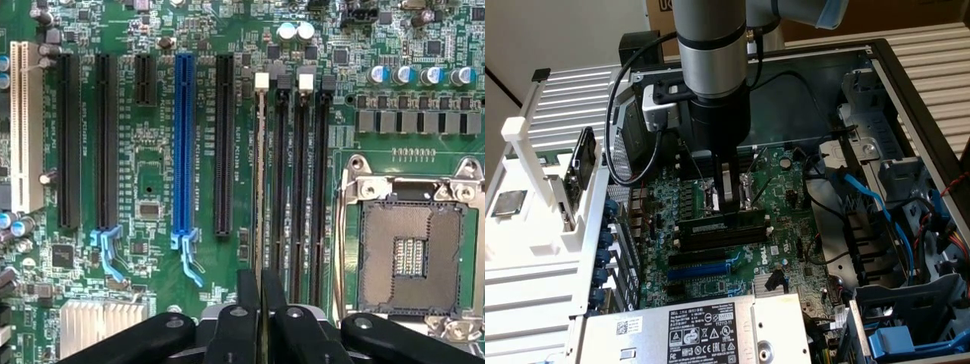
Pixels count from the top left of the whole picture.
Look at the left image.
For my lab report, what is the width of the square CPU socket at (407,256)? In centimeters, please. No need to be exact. roughly 5 cm
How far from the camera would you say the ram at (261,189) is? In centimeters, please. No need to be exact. 20 cm.
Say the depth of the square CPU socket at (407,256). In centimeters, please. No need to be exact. It's about 20 cm away.
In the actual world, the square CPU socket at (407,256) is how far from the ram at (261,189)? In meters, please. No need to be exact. 0.08 m or so.
